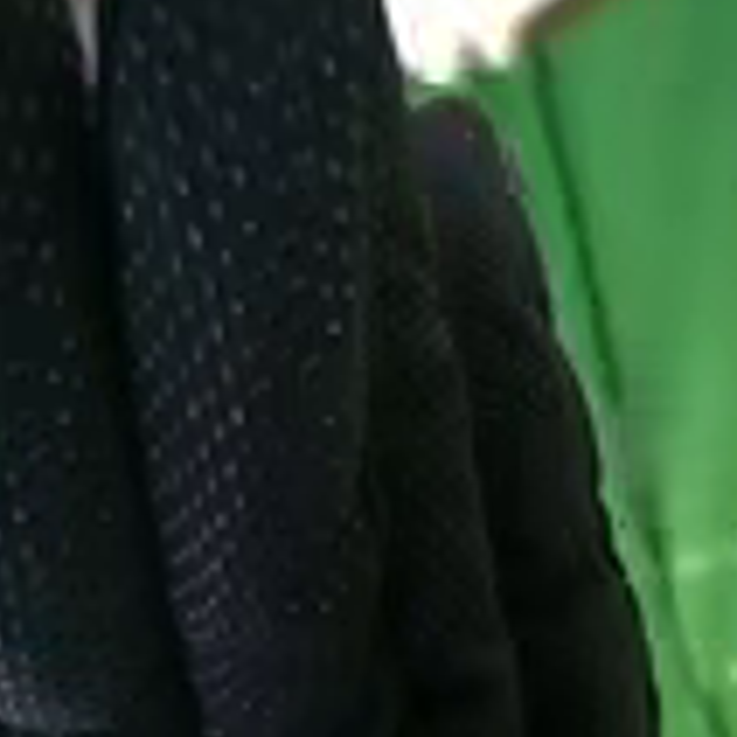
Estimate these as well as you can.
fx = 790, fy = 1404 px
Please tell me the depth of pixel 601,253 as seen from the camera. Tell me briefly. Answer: About 1.35 m from the camera.
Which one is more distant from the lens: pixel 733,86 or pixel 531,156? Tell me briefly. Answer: I'd go with pixel 531,156.
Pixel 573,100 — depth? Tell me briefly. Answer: Its depth is about 1.36 m.
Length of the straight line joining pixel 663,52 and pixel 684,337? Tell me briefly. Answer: Estimated: 0.26 m.
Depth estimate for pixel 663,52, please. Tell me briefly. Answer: I'd estimate 1.27 m.
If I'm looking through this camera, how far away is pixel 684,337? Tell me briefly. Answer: Looks like 1.27 m.
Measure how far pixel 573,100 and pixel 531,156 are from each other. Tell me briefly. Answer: Best guess: 0.09 m.
